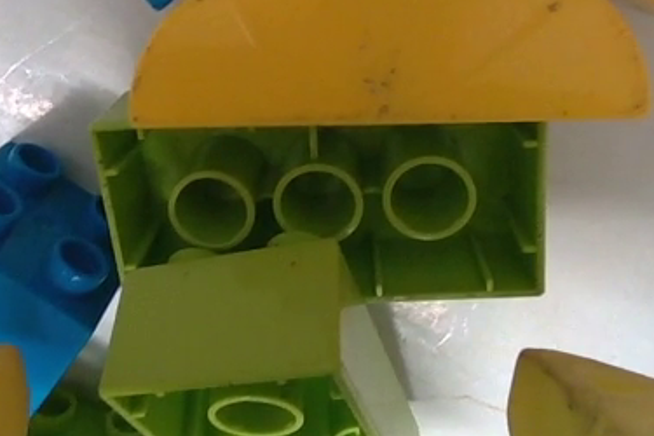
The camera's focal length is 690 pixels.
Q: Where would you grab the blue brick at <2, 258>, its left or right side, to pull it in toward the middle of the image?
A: right
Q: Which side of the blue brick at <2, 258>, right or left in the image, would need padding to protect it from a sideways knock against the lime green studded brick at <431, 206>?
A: right
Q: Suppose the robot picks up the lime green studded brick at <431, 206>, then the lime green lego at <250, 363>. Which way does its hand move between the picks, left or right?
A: left
